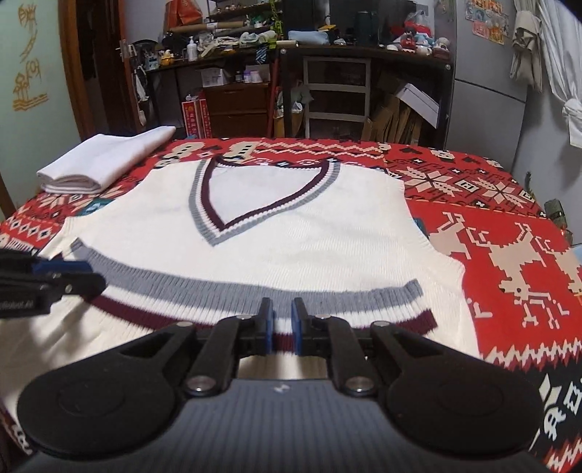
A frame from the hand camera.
Prompt: What's the depth of the point at x=307, y=92 in this frame (feet)?
Response: 5.2 feet

Prompt: If I drew a straight line from the point at x=430, y=273 to the point at x=162, y=94, how long would it be (feet)?
Response: 8.5 feet

Prompt: what depth is the point at x=162, y=94 at
(in feet)
Response: 6.7 feet

Prompt: Tell me how far into the scene the point at x=449, y=60 sits, measured from the camera. (in feet)
Response: 3.3 feet

